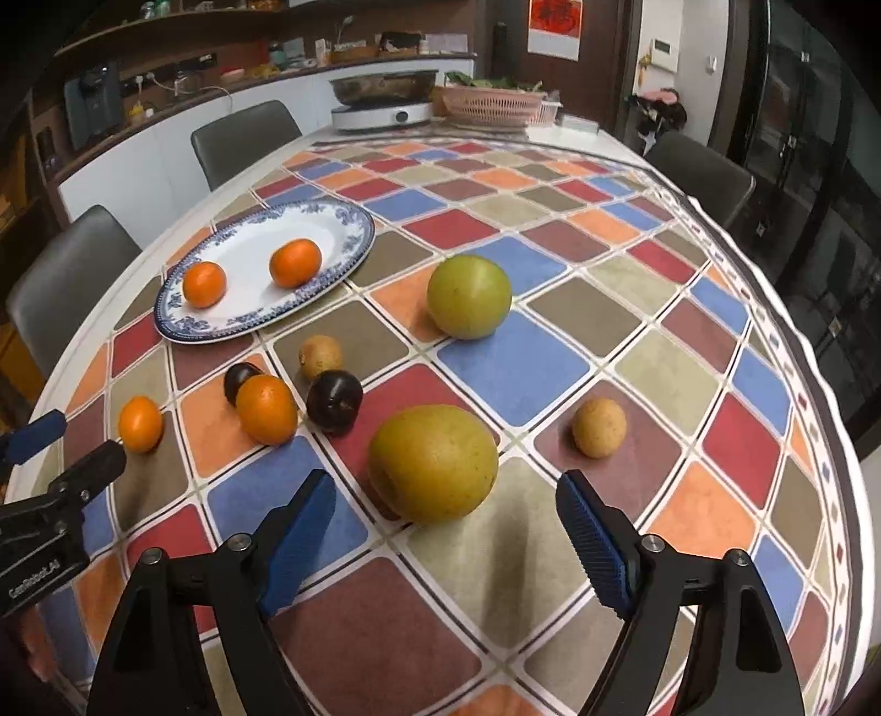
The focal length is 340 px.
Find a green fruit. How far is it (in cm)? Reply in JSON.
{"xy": [433, 461], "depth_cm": 11.1}
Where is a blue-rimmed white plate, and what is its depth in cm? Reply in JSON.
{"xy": [341, 227], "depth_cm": 28.2}
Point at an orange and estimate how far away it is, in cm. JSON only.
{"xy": [295, 262], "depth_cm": 21.2}
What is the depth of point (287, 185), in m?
0.402
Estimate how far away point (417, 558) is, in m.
0.129
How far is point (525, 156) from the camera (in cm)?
46.5
